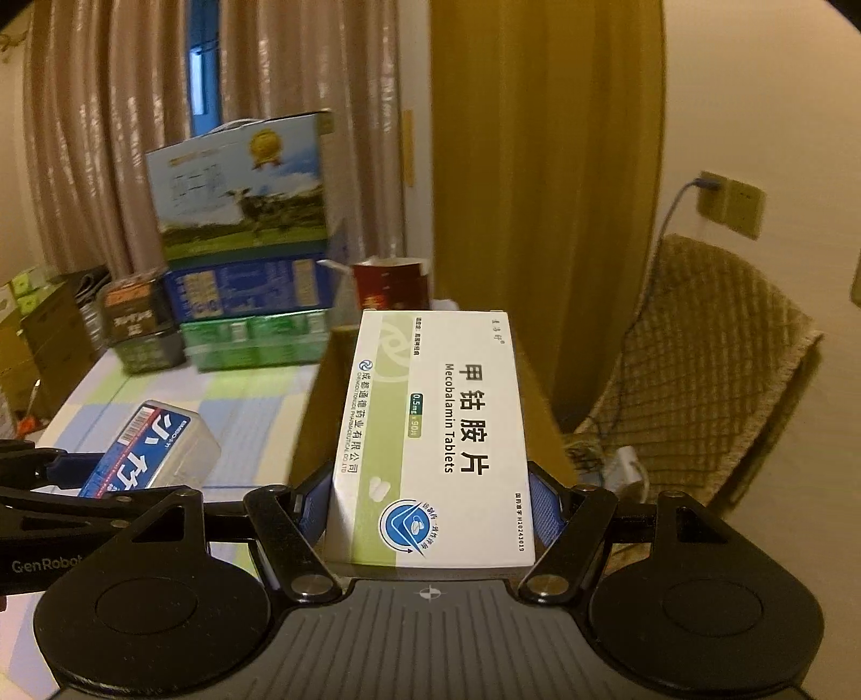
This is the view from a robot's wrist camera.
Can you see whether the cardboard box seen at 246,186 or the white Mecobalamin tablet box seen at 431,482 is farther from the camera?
The cardboard box
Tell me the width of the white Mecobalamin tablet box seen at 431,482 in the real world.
6.3 cm
